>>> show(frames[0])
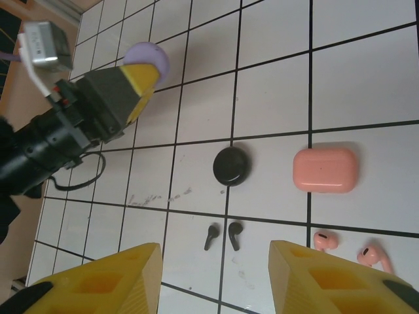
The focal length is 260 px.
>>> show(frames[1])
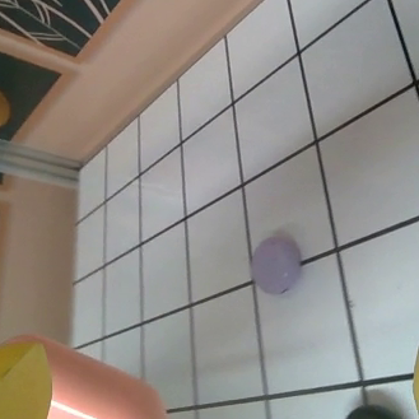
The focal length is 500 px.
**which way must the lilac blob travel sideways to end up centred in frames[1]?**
left

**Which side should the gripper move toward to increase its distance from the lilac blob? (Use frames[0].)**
right

